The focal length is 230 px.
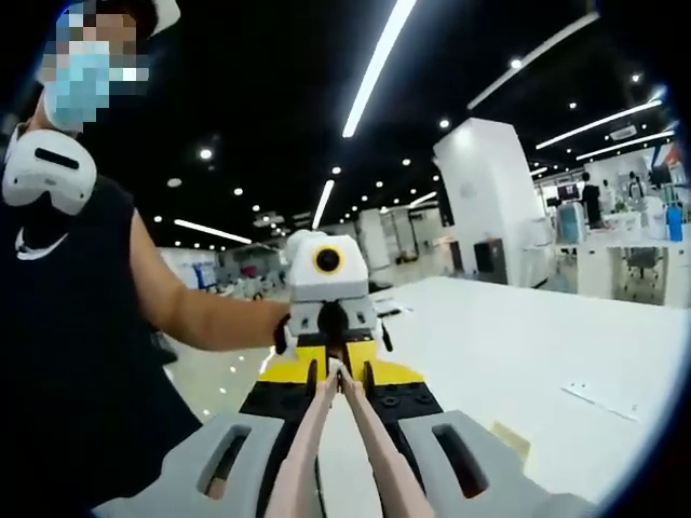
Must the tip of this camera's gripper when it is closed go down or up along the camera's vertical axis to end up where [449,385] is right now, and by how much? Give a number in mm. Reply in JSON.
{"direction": "down", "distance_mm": 295}

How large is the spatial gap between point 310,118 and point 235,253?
4.970 meters

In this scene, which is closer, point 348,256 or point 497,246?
point 348,256

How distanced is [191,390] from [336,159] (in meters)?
4.182

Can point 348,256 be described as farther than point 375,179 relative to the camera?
No

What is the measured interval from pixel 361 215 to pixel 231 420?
238.21 inches

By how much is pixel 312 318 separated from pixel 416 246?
578.4 cm

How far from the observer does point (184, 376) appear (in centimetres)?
254.1

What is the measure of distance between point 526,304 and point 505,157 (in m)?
2.715

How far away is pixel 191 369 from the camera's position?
2.772 metres

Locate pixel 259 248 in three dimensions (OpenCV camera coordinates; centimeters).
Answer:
(-235.4, -34.8, 632.8)

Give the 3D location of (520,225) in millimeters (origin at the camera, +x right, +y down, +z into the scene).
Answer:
(2376, -474, 2320)

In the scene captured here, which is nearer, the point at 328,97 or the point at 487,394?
the point at 487,394

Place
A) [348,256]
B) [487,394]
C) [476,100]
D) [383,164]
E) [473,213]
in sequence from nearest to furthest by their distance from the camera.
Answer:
[348,256] → [487,394] → [476,100] → [473,213] → [383,164]

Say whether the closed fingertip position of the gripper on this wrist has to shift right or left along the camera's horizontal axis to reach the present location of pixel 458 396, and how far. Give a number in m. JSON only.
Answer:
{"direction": "right", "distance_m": 0.294}

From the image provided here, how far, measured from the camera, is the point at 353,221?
6066 millimetres

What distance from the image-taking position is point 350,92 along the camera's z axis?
6.681 feet

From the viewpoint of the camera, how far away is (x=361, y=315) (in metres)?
0.213

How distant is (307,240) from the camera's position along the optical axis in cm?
22.9

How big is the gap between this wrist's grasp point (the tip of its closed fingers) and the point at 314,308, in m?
0.102

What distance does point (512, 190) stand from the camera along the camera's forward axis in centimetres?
234.5

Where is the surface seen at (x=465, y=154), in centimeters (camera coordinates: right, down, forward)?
(178.9, -152.4, 268.6)

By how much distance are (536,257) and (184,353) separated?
6.173 meters

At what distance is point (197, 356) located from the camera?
129.28 inches

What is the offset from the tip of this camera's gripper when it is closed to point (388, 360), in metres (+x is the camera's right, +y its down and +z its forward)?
(0.161, 0.314, 0.649)

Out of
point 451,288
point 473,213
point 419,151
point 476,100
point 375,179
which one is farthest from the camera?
point 375,179

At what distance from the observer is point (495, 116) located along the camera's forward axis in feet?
7.826
